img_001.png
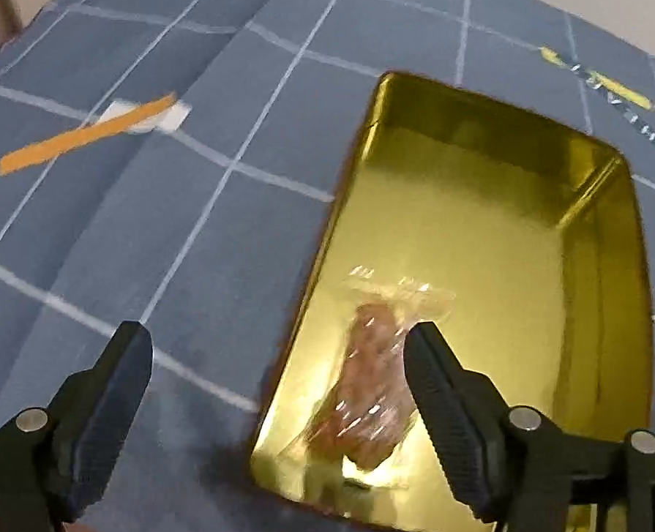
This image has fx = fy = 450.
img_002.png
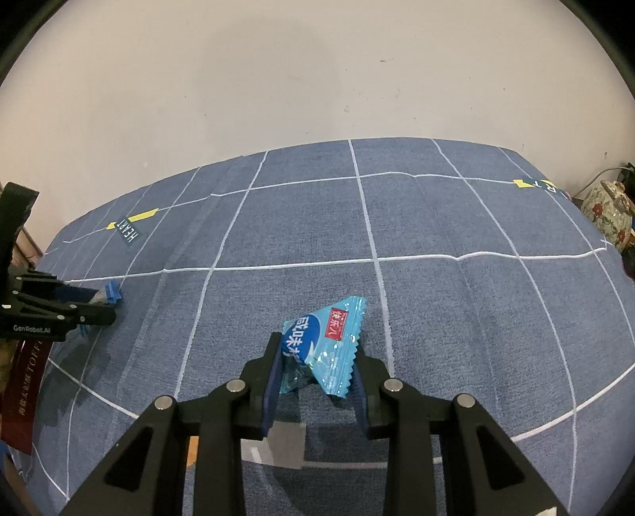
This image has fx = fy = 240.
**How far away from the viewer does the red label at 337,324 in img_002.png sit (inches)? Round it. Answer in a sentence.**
From the lens, the red label at 337,324 in img_002.png is about 4 inches away.

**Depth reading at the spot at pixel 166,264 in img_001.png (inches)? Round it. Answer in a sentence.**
Relative to the camera, the spot at pixel 166,264 in img_001.png sits at a depth of 9 inches.

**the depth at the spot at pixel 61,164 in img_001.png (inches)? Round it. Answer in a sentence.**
The scene depth at the spot at pixel 61,164 in img_001.png is 10 inches.

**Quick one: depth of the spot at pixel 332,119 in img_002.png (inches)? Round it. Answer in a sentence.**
The spot at pixel 332,119 in img_002.png sits 12 inches from the camera.

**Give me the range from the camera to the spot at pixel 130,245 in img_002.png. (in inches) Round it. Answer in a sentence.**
The estimated depth of the spot at pixel 130,245 in img_002.png from the camera is 10 inches.

